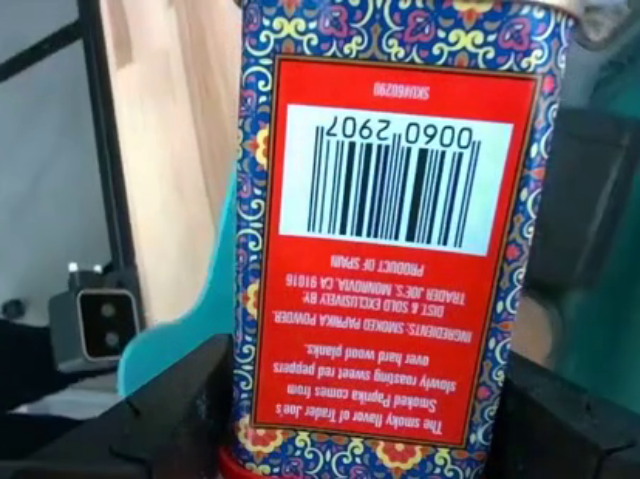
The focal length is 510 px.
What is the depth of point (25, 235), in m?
1.65
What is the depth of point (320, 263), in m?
0.08
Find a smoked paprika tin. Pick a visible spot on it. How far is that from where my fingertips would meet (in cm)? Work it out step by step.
Where the fingertips would meet: pixel (354, 363), depth ≈ 10.9 cm
Smoked paprika tin: pixel (401, 90), depth ≈ 7.0 cm
Ahead = object depth − fingertip depth = 7.0 − 10.9 = -3.9 cm
Right of the fingertips ≈ 0.3 cm
Down from the fingertips ≈ -4.4 cm
Total distance = √(ahead² + right² + down²) = √((-3.9)² + 0.3² + (-4.4)²) = 5.9 cm
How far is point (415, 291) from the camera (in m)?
0.08
